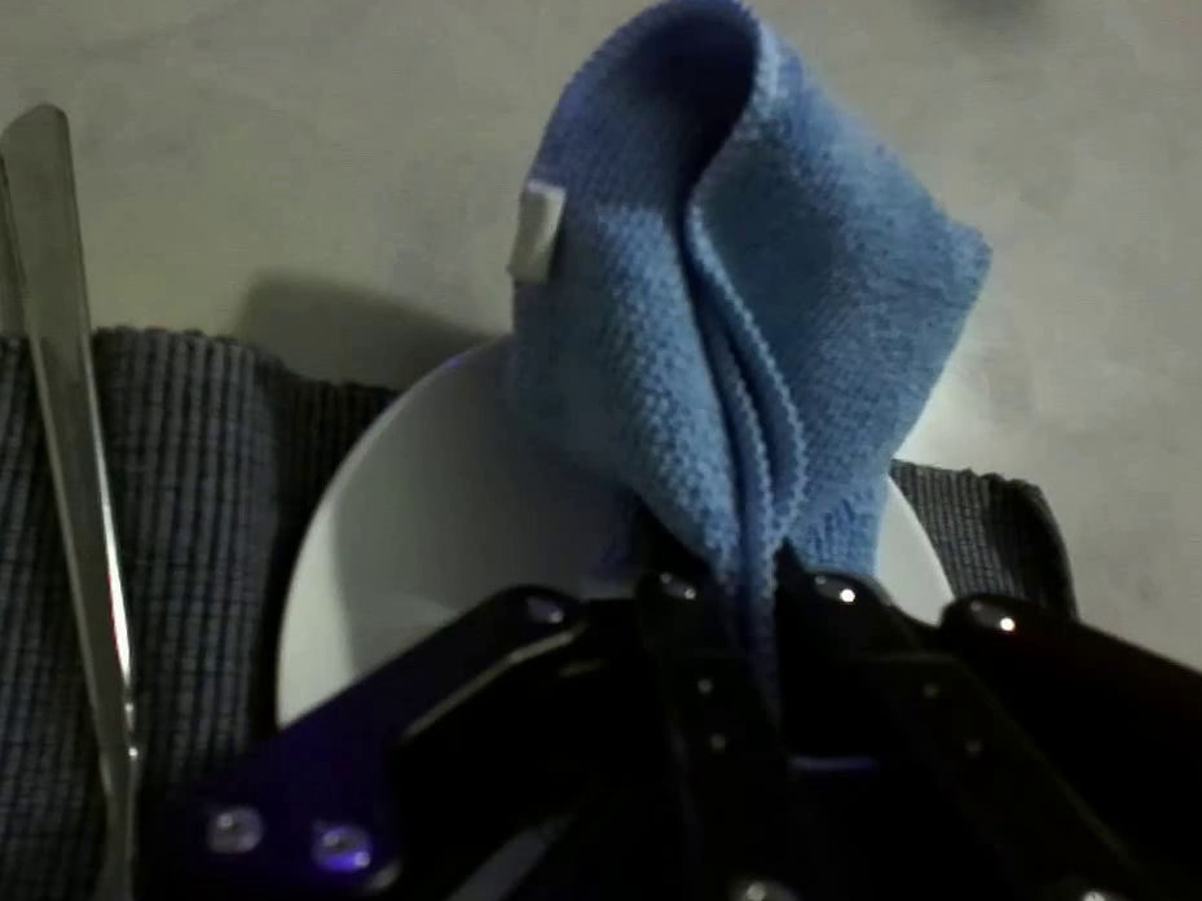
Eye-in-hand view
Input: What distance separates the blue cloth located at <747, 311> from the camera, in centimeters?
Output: 14.8
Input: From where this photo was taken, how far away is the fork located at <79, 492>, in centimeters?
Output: 15.0
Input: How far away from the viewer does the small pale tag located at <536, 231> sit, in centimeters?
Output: 14.5
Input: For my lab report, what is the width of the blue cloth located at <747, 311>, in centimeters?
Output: 7.9
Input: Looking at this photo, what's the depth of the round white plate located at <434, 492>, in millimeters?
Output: 172
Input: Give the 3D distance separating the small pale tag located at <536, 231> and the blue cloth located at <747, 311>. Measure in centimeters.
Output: 3.5
